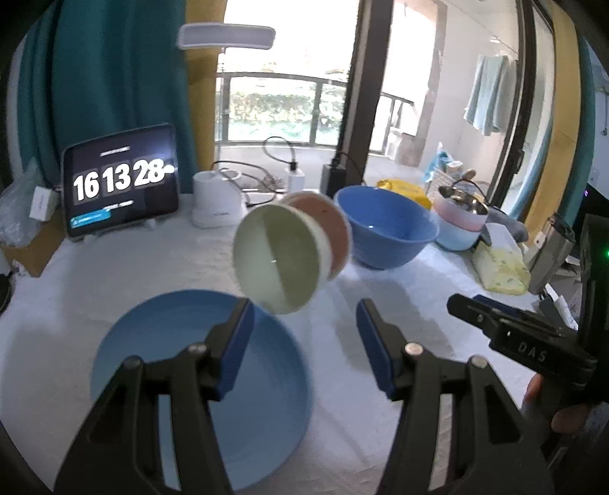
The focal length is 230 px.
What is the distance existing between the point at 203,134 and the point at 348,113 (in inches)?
14.35

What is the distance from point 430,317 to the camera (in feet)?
0.896

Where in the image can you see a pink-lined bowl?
[327, 229]

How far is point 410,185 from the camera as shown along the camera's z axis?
487mm

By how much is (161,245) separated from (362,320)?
0.334 m

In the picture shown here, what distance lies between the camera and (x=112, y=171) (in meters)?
0.300

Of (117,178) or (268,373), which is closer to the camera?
(268,373)

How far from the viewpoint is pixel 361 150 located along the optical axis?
563mm

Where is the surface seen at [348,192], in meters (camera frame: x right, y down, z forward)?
(0.073, -0.087, 0.365)

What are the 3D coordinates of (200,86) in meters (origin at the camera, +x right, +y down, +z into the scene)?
(-0.181, -0.281, 0.311)

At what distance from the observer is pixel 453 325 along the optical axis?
26.0 cm

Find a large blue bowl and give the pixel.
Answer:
(388, 236)

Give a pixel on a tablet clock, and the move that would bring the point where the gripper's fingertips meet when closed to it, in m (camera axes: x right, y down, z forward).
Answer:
(120,183), offset (-0.327, -0.147, 0.182)

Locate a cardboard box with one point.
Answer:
(29, 244)

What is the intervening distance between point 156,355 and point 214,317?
79 mm

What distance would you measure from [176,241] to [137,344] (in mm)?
188

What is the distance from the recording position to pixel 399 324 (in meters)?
0.264

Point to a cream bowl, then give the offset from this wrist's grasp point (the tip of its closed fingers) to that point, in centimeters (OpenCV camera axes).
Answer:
(280,259), offset (-2.9, -1.7, 17.5)

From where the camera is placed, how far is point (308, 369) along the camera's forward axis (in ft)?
0.560

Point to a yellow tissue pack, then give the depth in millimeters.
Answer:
[501, 263], 297 millimeters

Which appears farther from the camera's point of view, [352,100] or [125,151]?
[352,100]

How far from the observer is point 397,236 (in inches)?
15.49

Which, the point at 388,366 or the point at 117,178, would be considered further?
the point at 117,178
